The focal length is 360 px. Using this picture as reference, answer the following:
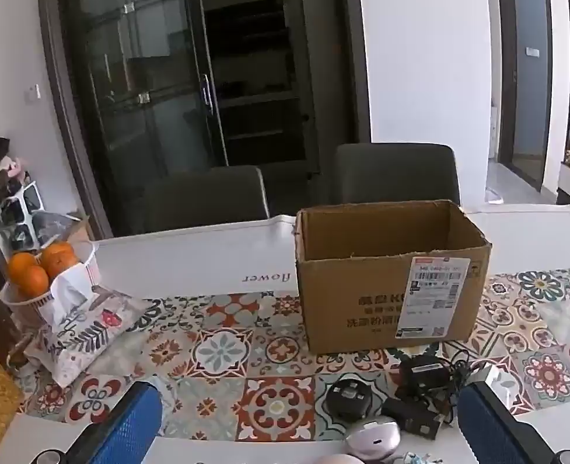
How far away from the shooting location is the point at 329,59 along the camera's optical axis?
163.0 centimetres

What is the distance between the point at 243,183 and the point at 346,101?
1034mm

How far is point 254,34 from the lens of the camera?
2.85 m

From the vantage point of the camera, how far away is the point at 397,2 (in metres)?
1.28

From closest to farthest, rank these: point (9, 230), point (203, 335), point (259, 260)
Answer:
1. point (203, 335)
2. point (259, 260)
3. point (9, 230)

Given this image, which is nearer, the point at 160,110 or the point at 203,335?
the point at 203,335

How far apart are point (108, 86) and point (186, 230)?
129.2cm

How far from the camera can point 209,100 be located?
1.66 meters

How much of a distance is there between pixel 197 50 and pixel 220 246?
3.989 ft

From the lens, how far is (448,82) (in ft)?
4.69

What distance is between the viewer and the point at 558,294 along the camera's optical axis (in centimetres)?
48.8

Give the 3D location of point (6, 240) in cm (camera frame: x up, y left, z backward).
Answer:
(2.2, 171.2, -172.0)

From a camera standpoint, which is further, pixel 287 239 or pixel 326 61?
pixel 326 61

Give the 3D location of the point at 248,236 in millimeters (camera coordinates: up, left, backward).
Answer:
(-9, 83, -821)

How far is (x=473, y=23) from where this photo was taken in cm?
127.8

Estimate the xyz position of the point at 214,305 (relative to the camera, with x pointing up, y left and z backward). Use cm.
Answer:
(-12.6, 12.3, -60.6)

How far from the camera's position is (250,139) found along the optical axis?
135.69 inches

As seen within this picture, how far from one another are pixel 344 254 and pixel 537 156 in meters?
3.90

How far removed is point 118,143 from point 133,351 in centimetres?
160.4

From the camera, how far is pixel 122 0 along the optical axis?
4.684 feet

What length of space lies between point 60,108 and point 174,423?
1.85 metres

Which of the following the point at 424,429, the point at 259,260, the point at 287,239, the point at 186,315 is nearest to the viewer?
the point at 424,429

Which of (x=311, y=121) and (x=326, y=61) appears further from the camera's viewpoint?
(x=311, y=121)
